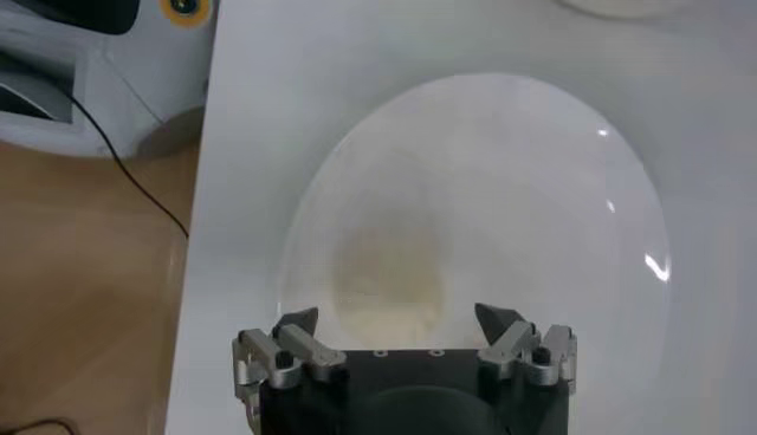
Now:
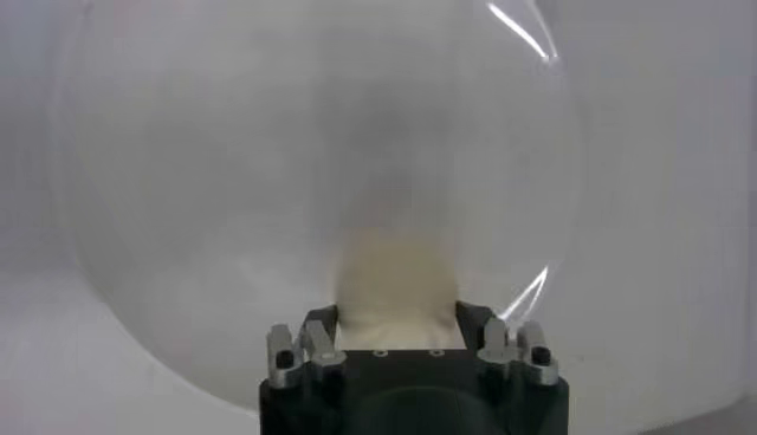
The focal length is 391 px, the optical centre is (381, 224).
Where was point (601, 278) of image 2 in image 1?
[666, 417]
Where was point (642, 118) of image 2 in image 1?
[722, 284]
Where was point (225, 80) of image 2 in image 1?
[410, 208]
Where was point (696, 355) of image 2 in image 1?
out of view
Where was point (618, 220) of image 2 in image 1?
[688, 368]
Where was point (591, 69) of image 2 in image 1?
[686, 237]
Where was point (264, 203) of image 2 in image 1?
[414, 307]
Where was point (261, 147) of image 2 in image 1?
[423, 262]
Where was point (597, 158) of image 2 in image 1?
[679, 312]
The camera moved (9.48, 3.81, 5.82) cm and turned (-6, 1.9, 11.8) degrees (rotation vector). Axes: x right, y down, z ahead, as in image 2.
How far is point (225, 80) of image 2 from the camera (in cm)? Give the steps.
Match in image 1: (410, 208)
Lens distortion: small
With the camera's turn undone = (410, 208) rotated by (6, -1.9, -11.8) degrees = (389, 163)
Shift in x = 389 - 225 = 164 px
Pixels from centre = 389 - 381 = 8 px
Depth = (focal length * move right - pixels from centre * move ahead) / shift = (391 * 9.48 - 8 * 5.82) / 164 = (3706.68 - 46.56) / 164 = 3660.12 / 164 = 22.3 cm
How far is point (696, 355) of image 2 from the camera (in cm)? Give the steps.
Match in image 1: out of view, so can't triangulate
Estimated depth ≈ 34.8 cm
